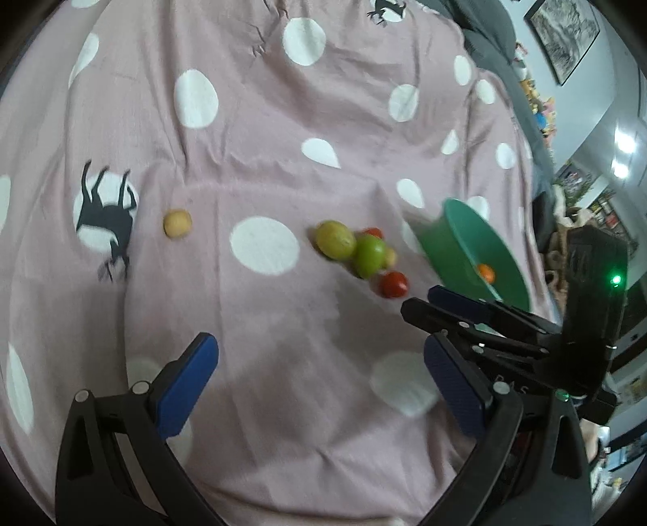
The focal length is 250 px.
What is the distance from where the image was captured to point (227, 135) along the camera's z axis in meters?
0.232

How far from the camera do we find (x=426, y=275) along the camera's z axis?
10.30 inches

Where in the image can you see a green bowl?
(457, 226)

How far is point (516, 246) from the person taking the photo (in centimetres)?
49.4

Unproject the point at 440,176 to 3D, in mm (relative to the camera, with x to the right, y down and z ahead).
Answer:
(256, -194, 479)

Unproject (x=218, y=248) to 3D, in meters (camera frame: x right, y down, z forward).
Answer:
(-0.094, -0.014, 0.207)

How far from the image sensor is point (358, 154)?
14.86 inches

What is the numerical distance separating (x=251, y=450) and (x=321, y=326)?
117 mm

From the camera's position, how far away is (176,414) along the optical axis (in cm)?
6.3

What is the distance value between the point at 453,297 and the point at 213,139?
27.8 centimetres

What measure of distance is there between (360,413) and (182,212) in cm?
21.3

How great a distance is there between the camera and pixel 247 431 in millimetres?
116

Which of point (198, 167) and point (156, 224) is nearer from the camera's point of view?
point (156, 224)

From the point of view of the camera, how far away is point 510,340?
111mm

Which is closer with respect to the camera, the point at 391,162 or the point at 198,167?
the point at 198,167

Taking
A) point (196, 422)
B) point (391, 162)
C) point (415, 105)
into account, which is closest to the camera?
point (196, 422)

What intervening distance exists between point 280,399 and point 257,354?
0.124 ft

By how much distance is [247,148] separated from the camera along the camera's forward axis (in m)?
0.249
